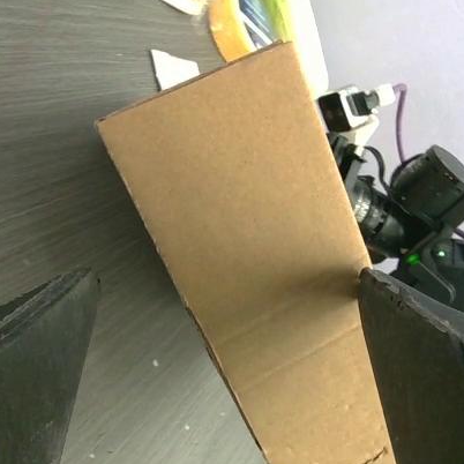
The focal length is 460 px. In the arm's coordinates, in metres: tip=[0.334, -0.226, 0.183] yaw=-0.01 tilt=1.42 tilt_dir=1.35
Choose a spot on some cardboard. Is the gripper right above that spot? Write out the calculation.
Cardboard: pixel (224, 159)
Where the gripper would land: (226, 276)
Offset right in the image ≈ -0.019 m
Offset up in the image ≈ 0.030 m
Image right, in the arm's axes = (cos(yaw), sin(yaw)) = (cos(-0.01), sin(-0.01)) = (1.000, -0.010)
Image up, in the arm's axes = (-sin(yaw), cos(yaw)) = (0.010, 1.000)
Move = offset right · image right + offset up · image up = -0.019 · (1.000, -0.010) + 0.030 · (0.010, 1.000) = (-0.019, 0.030) m
Target = tip + move = (0.334, -0.226) + (-0.019, 0.030) = (0.315, -0.196) m
Length of the move = √((-0.019)² + 0.030²) = 0.036 m
Lined up (within 0.02 m)? 0.036 ≥ 0.02, so no
